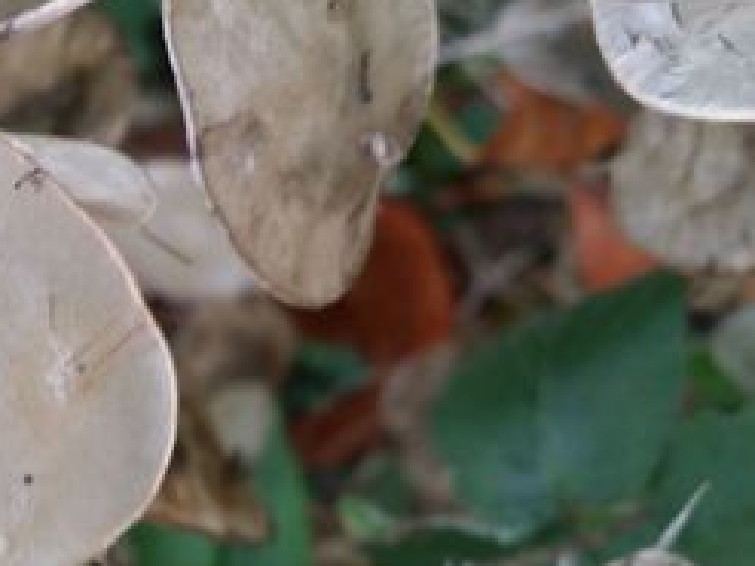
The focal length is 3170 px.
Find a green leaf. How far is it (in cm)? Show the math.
Pixel: (567, 405)
Endpoints: (460, 494), (683, 310)
Size in the image = sqrt((683 - 460)^2 + (494 - 310)^2) = 289 px
True size: about 3.1 cm
Depth = focal length * true size / size in the image = 3170 * 3.1 / 289 = 34.0 cm
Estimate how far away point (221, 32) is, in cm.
25.2
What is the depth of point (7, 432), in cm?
25.4
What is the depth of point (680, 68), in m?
0.257
